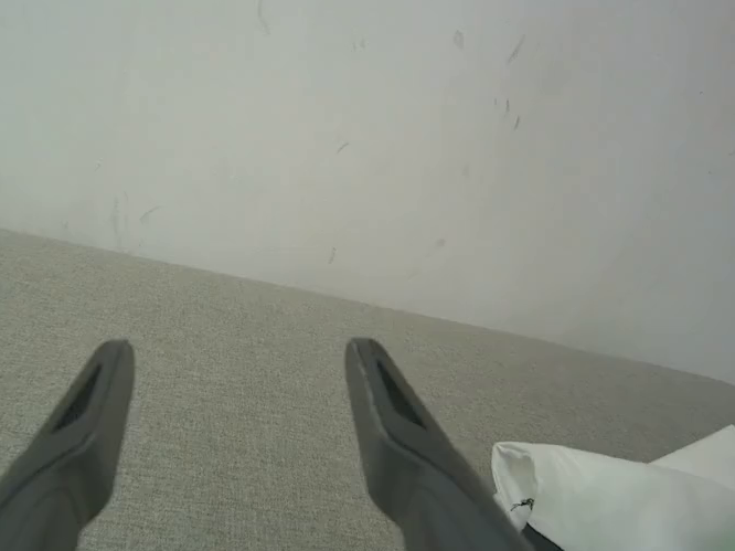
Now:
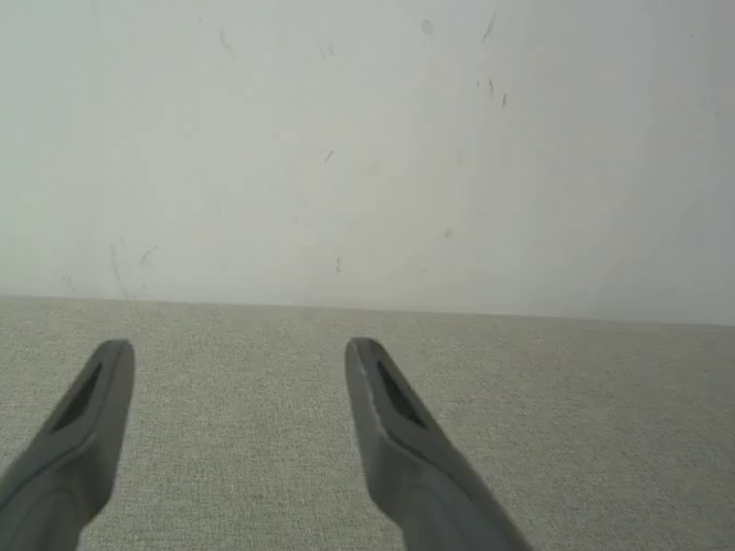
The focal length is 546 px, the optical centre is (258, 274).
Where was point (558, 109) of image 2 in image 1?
[565, 141]
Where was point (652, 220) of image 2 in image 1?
[631, 262]
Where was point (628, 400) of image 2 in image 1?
[588, 420]
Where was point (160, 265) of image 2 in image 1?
[158, 226]
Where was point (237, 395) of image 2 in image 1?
[229, 358]
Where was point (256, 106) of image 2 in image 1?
[280, 85]
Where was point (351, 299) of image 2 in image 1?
[337, 290]
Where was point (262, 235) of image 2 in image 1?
[262, 213]
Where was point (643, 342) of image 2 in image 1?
[608, 372]
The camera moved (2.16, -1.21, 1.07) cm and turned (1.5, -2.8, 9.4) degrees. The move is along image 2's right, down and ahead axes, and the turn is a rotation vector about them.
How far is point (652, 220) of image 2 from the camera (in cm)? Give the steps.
Match in image 1: (631, 262)
Lens distortion: too large to triangulate
Estimated depth ≈ 65.0 cm
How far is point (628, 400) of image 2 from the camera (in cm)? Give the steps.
Match in image 1: (588, 420)
Lens distortion: small
Corrected for the turn = (588, 420) rotated by (-1.5, 2.8, -9.4) degrees = (649, 380)
Disparity in x = 649 - 628 = 21 px
Pixels from centre = 649 - 258 = 391 px
Depth = (focal length * move right - pixels from centre * move ahead) / disparity = (546 * 2.16 - 391 * 1.07) / 21 = (1179.36 - 418.37) / 21 = 760.99 / 21 = 36.2 cm
